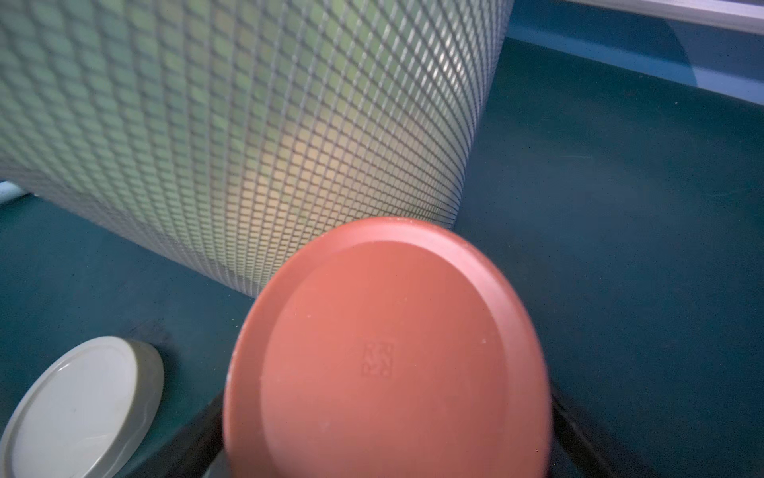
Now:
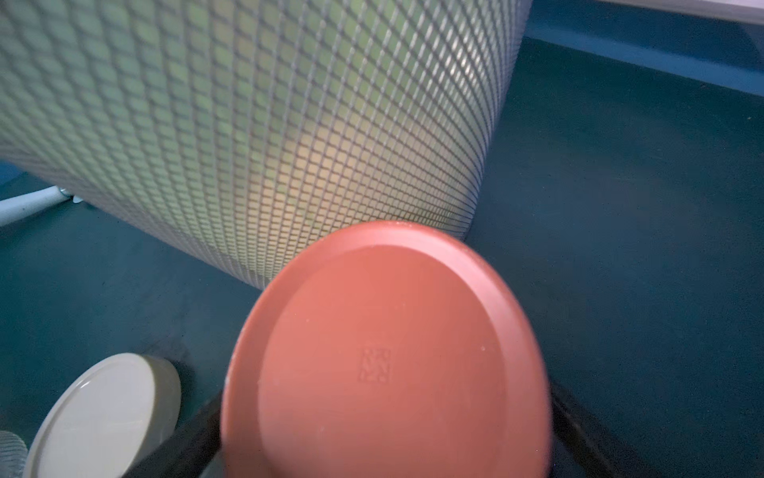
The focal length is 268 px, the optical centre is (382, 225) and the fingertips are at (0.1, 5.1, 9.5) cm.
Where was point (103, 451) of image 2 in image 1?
[85, 430]
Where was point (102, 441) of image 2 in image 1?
[81, 419]
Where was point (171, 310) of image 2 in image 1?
[149, 296]
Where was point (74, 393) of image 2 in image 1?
[52, 376]
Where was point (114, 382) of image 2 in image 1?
[93, 364]
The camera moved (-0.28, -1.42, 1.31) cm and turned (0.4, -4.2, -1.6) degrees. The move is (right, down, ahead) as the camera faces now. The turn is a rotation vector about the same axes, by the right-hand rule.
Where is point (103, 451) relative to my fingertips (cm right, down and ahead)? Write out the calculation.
In image 1: (85, 430)
Lens distortion: small
Corrected for the turn = (85, 430) rotated by (-0.4, 4.2, 1.6) degrees = (119, 410)
Shift in y = 410 - 451 = -41 px
Pixels from centre = 410 - 225 = 185 px
Depth = (focal length × move down - pixels from centre × move ahead) / shift = (268 × (-1.42) - 185 × 1.31) / (-41) = (-380.56 - 242.35) / (-41) = -622.91 / (-41) = 15.2 cm
Right of the camera ≈ -15.8 cm
Down from the camera ≈ 11.9 cm
From the fingertips = (right, down, depth) - fingertips = (-15.8, 11.9, 15.2) - (0.1, 5.1, 9.5) = (-15.9, 6.8, 5.7) cm
Is that point where the fingertips would close? no
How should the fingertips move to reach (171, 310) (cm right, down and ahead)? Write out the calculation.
In image 1: (149, 296)
Lens distortion: small, but non-square pixels can throw off triangulation
Depth ≈ 22.0 cm
Right of the camera ≈ -17.3 cm
Down from the camera ≈ 6.5 cm
From the fingertips = (right, down, depth) - fingertips = (-17.3, 6.5, 22.0) - (0.1, 5.1, 9.5) = (-17.4, 1.4, 12.5) cm
Is that point where the fingertips would close? no
